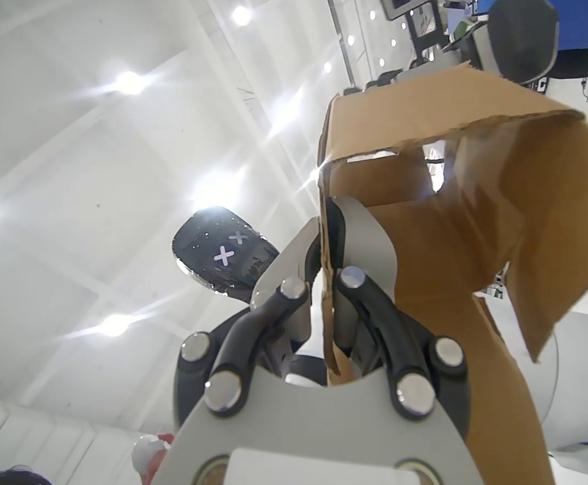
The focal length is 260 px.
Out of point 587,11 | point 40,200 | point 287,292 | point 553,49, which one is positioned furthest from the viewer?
point 40,200

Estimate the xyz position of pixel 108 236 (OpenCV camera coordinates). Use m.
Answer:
(-2.247, -0.076, 3.293)

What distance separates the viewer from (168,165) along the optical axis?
3507 millimetres

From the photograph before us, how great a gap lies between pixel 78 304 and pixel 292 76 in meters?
4.737

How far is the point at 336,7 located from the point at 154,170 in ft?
16.281

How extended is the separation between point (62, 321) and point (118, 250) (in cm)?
103.5

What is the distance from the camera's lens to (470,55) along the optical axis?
17.1 cm

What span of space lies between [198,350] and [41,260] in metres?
4.017

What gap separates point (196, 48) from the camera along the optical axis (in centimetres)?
335.5

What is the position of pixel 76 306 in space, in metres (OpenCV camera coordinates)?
(-2.605, 0.772, 3.292)

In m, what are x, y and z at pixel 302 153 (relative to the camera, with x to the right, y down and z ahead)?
(0.223, -1.719, 4.895)

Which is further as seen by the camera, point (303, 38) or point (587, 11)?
point (303, 38)

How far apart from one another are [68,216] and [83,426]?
2.760 meters

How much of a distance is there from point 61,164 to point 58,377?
8.433ft

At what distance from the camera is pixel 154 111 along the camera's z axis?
3.263 metres

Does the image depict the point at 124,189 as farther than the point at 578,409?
Yes

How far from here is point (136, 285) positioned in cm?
358.7

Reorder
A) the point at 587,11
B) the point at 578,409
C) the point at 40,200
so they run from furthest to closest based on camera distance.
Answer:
the point at 40,200 → the point at 587,11 → the point at 578,409

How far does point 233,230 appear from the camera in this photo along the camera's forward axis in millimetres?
568

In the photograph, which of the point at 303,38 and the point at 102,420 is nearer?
the point at 102,420

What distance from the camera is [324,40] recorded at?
4726 mm

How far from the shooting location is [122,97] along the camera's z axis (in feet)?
9.916

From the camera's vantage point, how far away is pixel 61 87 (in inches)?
104.99
